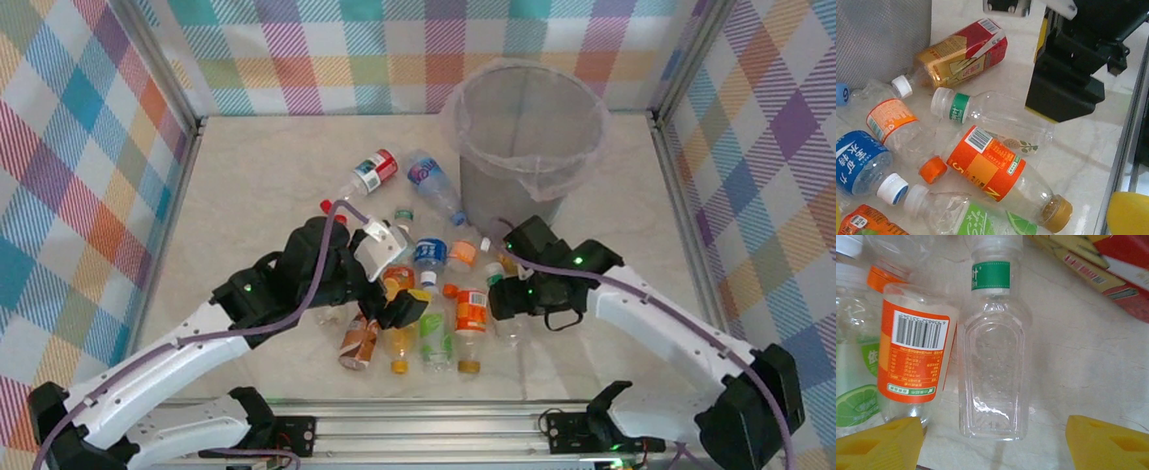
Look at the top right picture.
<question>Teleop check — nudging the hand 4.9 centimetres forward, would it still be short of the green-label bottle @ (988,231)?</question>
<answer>yes</answer>
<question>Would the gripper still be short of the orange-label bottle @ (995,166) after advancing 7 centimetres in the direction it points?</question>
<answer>yes</answer>
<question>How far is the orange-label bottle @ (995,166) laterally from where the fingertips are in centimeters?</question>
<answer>right by 2.7 centimetres</answer>
